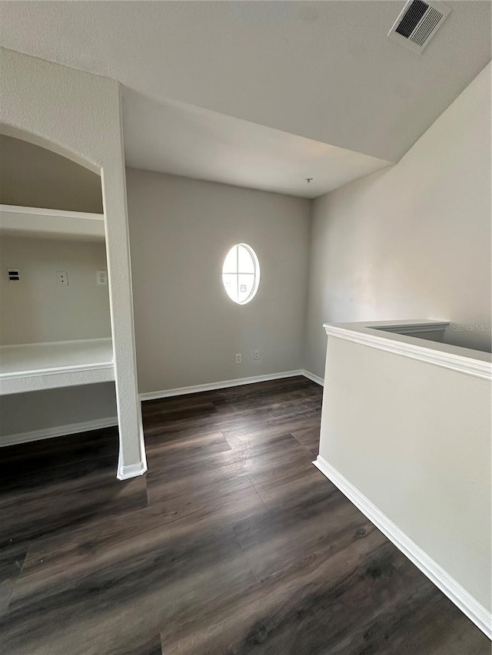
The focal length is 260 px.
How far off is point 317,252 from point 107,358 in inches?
110

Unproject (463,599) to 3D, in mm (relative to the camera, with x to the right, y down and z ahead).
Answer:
(943, 1182, 1128)

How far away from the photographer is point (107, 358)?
179cm

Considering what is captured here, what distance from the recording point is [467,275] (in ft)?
6.40

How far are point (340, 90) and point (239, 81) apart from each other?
26.4 inches

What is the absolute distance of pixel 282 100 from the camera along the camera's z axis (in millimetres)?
1664

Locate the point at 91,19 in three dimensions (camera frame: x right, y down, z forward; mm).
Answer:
(-705, -1403, 1182)

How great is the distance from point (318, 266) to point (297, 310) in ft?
2.17

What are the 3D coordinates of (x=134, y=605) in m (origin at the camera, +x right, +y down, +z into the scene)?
(-0.47, 1.18, 1.10)

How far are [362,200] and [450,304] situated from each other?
4.59 ft

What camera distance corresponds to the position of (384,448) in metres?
1.46

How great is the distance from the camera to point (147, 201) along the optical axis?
2.65m

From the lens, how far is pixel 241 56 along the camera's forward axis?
4.66 feet

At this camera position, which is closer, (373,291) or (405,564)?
(405,564)

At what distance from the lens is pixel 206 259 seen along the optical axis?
299cm

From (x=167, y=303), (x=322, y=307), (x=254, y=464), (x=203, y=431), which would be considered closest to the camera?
(x=254, y=464)

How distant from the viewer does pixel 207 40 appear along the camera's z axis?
1.33 m

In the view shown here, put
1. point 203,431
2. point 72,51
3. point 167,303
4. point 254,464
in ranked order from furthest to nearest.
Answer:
point 167,303, point 203,431, point 254,464, point 72,51

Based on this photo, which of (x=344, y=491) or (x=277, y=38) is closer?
(x=277, y=38)

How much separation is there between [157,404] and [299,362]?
2030mm

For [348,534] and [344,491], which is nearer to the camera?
[348,534]

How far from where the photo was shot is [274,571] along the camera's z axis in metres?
1.24

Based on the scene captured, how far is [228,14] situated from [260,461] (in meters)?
2.65
